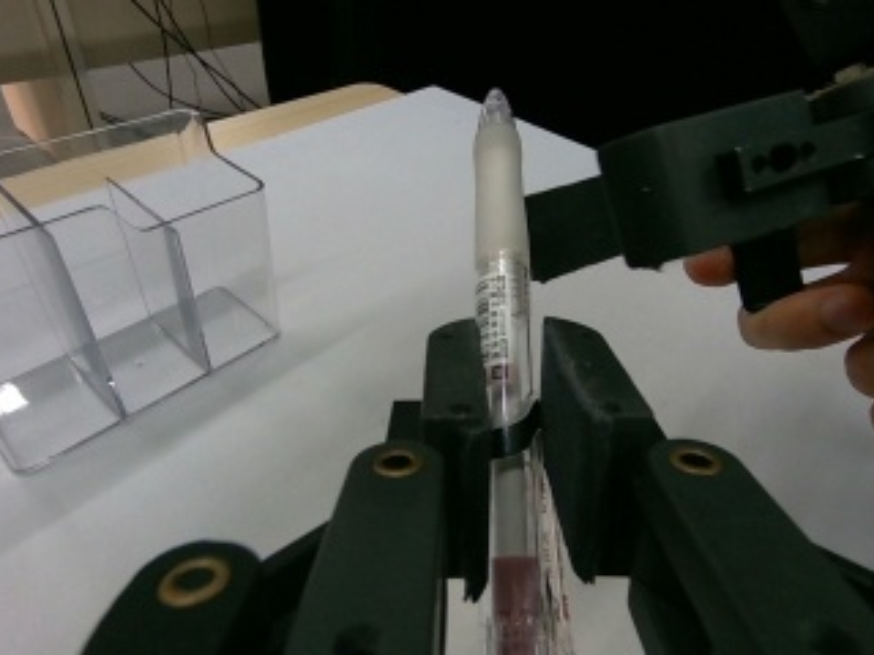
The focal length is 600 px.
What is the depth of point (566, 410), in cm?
8.3
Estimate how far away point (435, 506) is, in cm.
6.2
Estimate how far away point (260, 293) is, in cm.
28.2
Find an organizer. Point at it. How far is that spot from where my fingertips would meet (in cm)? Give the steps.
Where the fingertips would meet: at (511, 367), depth ≈ 11.4 cm
Organizer: at (77, 263), depth ≈ 20.6 cm
Forward = object depth − fingertip depth = 20.6 − 11.4 = 9.2 cm
Right of the fingertips ≈ -14.4 cm
Down from the fingertips ≈ -3.0 cm
Distance = √(forward² + right² + down²) = √(9.2² + (-14.4)² + (-3.0)²) = 17.3 cm
